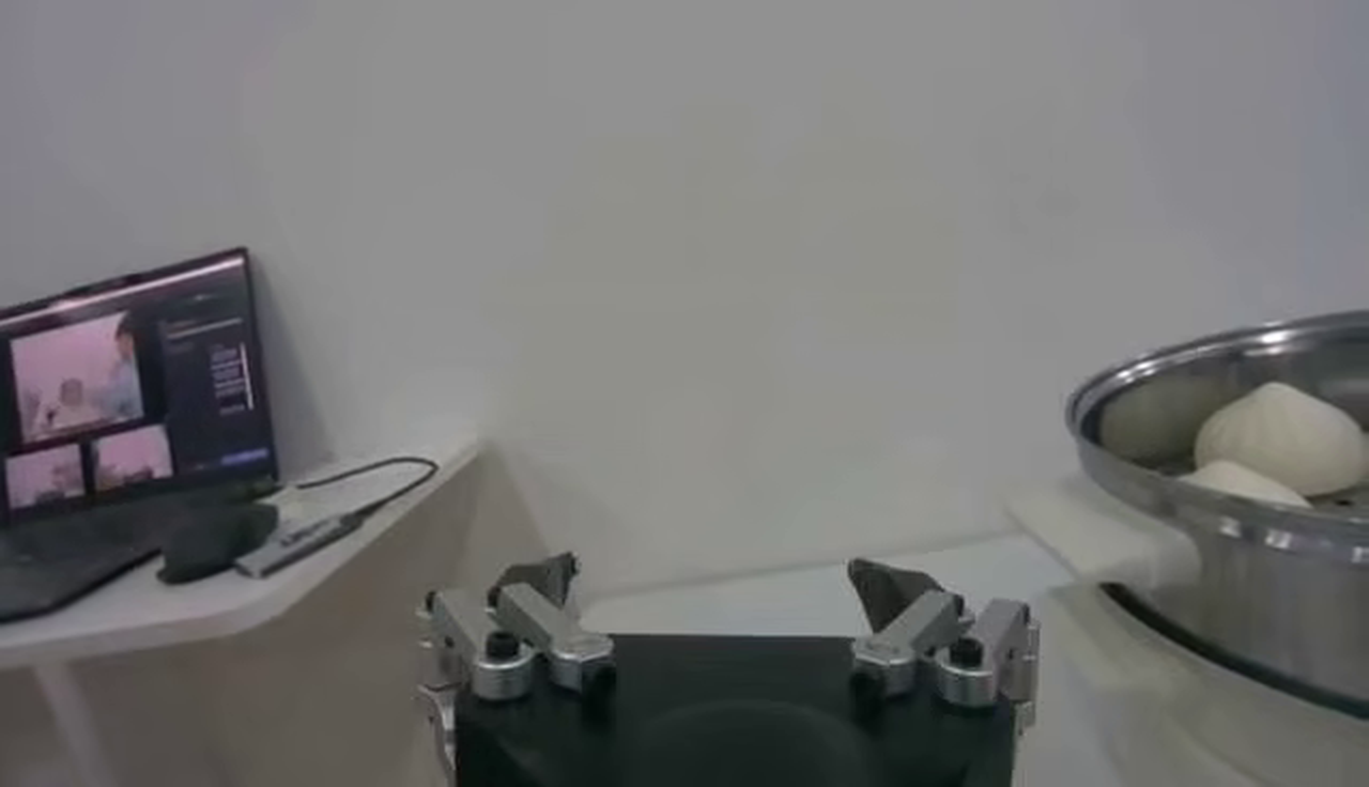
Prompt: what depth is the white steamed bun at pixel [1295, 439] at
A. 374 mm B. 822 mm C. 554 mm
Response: A

